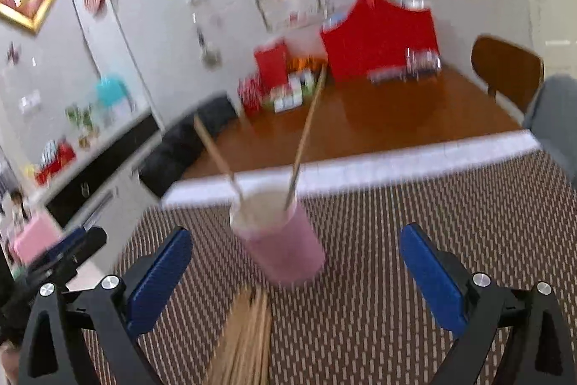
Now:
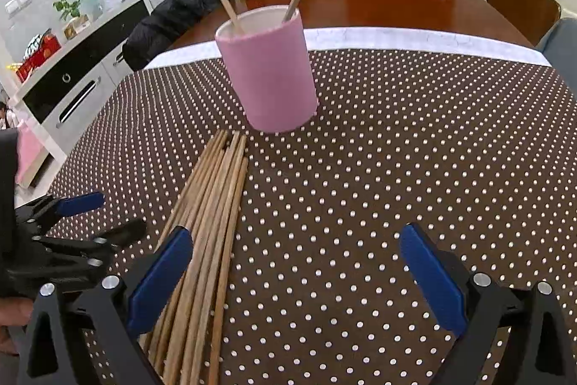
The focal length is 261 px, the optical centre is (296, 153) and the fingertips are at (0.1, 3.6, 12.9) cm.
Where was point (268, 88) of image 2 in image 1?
[281, 261]
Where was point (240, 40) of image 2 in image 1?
[254, 233]
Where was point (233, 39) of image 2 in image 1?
[247, 228]
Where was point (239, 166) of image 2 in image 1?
[265, 321]
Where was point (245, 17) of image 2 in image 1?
[251, 196]
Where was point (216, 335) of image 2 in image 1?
out of view
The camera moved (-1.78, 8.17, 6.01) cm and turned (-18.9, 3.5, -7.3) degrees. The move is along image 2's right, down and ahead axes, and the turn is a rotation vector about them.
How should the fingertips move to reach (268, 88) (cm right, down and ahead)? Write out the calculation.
Same point in image 1: (281, 261)
Lens distortion: too large to triangulate
Depth ~ 23.0 cm
Right of the camera ~ -2.5 cm
Down from the camera ~ -5.9 cm
From the fingertips = (right, down, depth) - fingertips = (-2.5, -5.9, 23.0) - (0.1, 3.6, 12.9) = (-2.6, -9.5, 10.1) cm
Between the fingers? no
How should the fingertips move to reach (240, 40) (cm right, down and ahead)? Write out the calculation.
Same point in image 1: (254, 233)
Lens distortion: too large to triangulate
Depth ~ 19.1 cm
Right of the camera ~ -4.4 cm
Down from the camera ~ -9.0 cm
From the fingertips = (right, down, depth) - fingertips = (-4.4, -9.0, 19.1) - (0.1, 3.6, 12.9) = (-4.5, -12.6, 6.2) cm
Between the fingers? no
